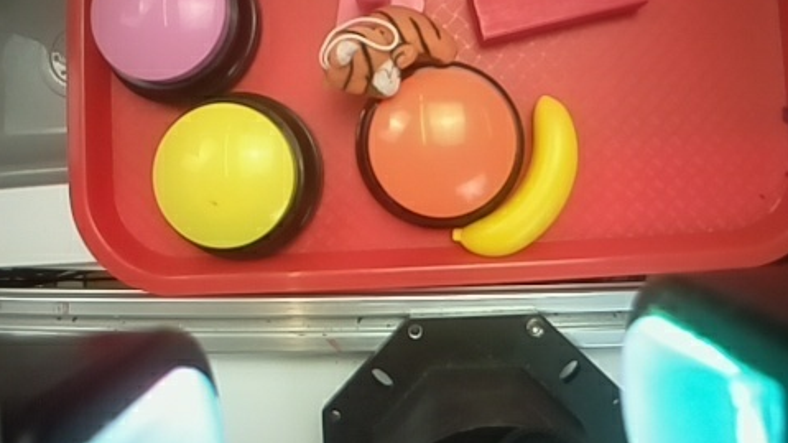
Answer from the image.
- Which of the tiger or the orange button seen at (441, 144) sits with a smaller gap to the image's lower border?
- the orange button
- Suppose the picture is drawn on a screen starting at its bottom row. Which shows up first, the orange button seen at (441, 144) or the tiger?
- the orange button
